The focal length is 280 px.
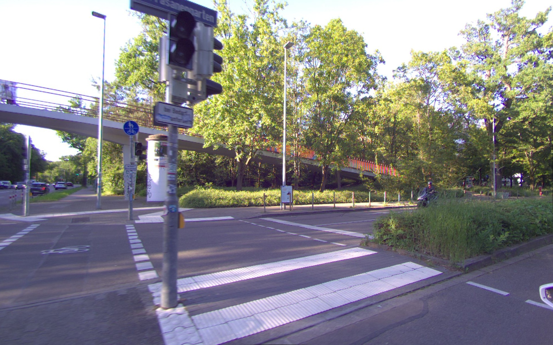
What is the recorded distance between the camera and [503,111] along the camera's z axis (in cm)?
3304

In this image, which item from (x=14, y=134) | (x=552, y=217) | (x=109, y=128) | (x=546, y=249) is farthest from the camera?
(x=14, y=134)

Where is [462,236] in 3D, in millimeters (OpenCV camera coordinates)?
(3393, 1099, 5244)

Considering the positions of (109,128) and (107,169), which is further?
(107,169)

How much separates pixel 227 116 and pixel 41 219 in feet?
32.3

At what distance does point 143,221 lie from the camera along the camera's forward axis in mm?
10657

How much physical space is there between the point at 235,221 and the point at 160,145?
9139mm

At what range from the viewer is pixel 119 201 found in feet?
56.6

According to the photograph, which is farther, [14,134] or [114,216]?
[14,134]

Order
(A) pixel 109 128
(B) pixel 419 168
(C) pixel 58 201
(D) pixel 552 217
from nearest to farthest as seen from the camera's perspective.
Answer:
(D) pixel 552 217 → (C) pixel 58 201 → (A) pixel 109 128 → (B) pixel 419 168

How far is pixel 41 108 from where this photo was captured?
1663 cm

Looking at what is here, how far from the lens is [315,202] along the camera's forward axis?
18.3 metres

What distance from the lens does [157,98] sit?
3136 millimetres

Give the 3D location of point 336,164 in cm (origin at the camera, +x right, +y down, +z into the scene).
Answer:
(495, -84, 2417)

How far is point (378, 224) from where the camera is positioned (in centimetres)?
638

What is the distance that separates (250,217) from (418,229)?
758cm

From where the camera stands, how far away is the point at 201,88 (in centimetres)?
338

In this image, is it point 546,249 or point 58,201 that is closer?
point 546,249

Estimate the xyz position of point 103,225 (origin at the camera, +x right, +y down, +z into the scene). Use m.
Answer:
(-5.98, 1.68, 9.70)

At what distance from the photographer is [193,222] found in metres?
10.2

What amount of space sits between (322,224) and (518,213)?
17.6 feet

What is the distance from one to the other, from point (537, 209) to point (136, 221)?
12.7 meters

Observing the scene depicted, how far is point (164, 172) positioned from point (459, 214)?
51.8 ft
